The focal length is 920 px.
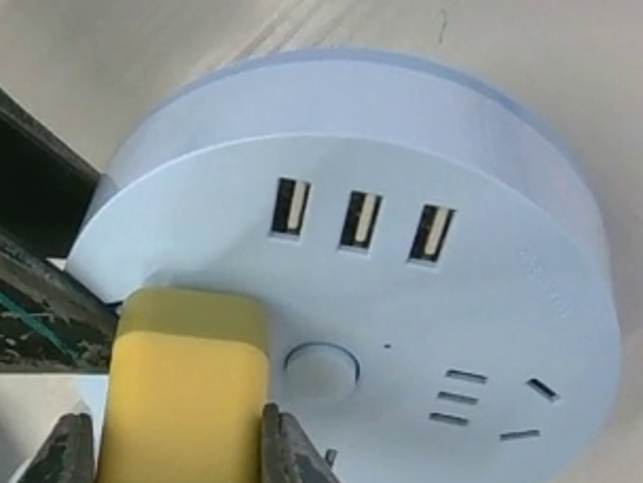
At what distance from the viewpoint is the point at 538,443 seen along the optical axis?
188 millimetres

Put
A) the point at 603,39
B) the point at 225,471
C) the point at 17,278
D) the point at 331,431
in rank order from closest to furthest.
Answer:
the point at 225,471 → the point at 17,278 → the point at 331,431 → the point at 603,39

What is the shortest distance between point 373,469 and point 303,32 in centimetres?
11.0

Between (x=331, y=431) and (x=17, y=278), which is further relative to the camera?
(x=331, y=431)

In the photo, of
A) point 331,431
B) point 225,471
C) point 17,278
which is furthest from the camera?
point 331,431

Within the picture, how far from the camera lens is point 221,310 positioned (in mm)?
160

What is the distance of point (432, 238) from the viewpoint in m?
0.161

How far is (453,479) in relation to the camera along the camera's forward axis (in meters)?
0.196

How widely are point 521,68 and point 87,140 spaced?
11.2 cm

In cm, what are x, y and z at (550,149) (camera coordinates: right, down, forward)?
(4.0, -1.6, 17.2)

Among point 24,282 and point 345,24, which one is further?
point 345,24

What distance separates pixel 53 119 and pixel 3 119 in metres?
0.071

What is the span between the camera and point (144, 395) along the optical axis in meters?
0.143

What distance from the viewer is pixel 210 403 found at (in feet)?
0.472

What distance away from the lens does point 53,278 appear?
16.2 cm

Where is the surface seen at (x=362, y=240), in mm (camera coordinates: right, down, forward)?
(7, 0, 161)

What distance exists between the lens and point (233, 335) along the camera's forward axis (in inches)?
6.10

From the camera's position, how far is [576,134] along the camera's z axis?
0.228m

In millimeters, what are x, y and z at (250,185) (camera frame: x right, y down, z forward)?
(-12, -9, 155)

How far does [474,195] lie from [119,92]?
12.2 centimetres

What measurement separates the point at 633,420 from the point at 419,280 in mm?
91

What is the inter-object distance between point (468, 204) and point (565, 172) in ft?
0.081
